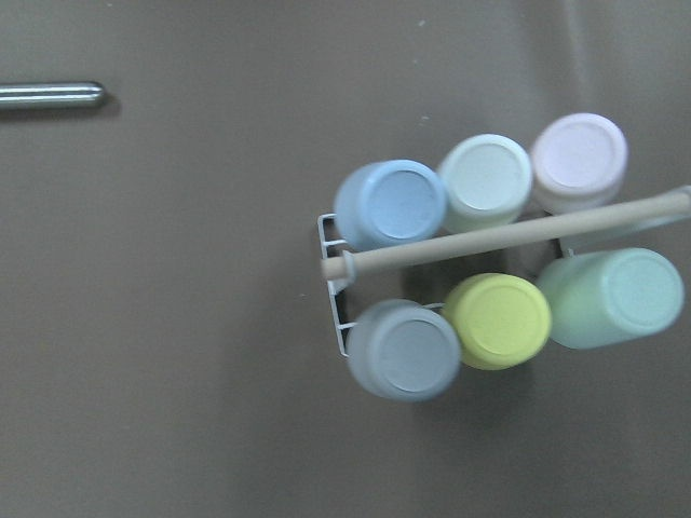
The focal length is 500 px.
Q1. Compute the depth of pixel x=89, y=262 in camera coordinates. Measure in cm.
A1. Approx. 45.5 centimetres.

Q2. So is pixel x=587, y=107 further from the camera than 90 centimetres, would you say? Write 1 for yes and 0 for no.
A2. 0

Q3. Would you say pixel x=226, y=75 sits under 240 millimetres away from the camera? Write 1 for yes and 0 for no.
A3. 0

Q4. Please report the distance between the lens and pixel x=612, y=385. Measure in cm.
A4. Approx. 47.4 centimetres.

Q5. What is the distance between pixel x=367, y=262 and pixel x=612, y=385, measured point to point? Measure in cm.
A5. Approx. 32.1 centimetres.

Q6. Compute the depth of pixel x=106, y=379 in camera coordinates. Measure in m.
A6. Approx. 0.441 metres.

